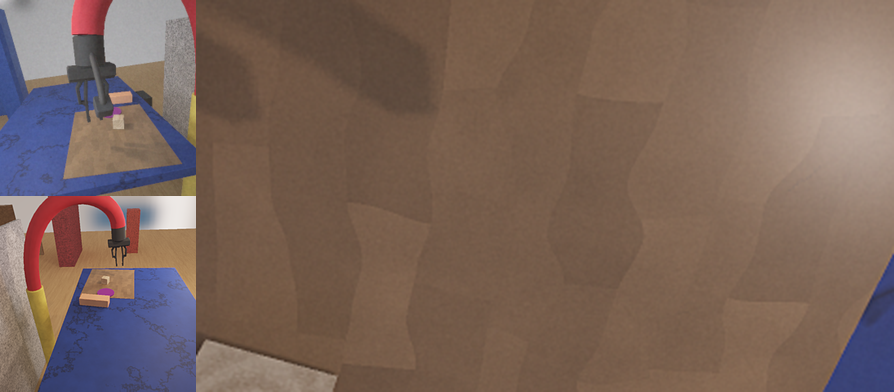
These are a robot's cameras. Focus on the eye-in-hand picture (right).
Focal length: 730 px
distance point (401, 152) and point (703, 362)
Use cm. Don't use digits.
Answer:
Ten centimetres
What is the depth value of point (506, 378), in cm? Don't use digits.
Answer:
Twenty-one centimetres
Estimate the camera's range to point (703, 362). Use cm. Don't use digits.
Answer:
Twenty centimetres
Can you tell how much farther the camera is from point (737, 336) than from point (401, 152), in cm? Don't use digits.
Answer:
Three centimetres
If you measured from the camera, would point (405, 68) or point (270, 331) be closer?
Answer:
Point (405, 68)
